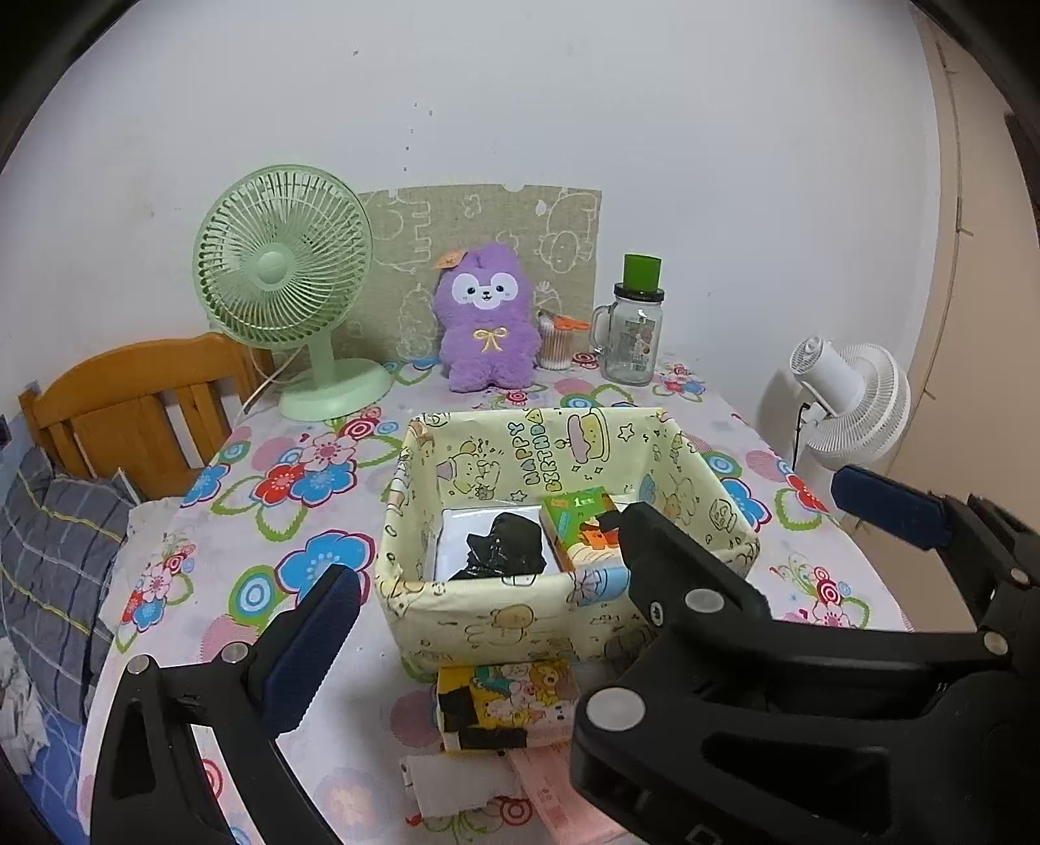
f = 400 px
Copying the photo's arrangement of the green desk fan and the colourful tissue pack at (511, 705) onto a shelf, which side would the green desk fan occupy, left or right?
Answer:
left
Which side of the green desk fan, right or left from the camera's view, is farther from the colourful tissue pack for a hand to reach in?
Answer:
left
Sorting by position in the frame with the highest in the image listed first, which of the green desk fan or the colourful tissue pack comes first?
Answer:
the green desk fan
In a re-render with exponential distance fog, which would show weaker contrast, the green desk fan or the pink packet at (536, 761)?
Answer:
the green desk fan
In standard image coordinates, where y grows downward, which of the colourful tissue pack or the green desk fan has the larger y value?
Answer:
the colourful tissue pack
